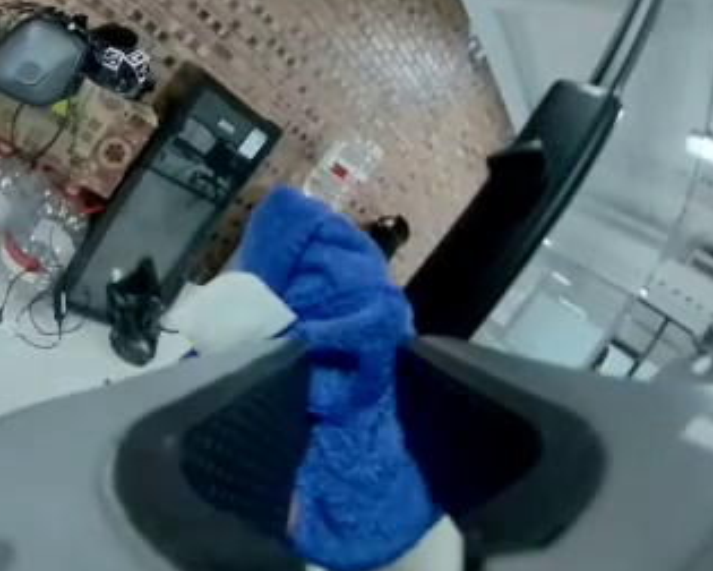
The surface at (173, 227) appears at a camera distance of 43.9 in.
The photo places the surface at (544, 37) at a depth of 74.9 in.
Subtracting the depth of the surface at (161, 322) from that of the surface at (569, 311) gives 157.8 in.
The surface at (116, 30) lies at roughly 30.2 in from the camera.
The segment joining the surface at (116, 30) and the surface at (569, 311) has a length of 258.1 in.
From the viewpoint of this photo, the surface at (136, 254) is 43.2 in away.
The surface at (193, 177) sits 41.0 in from the camera.
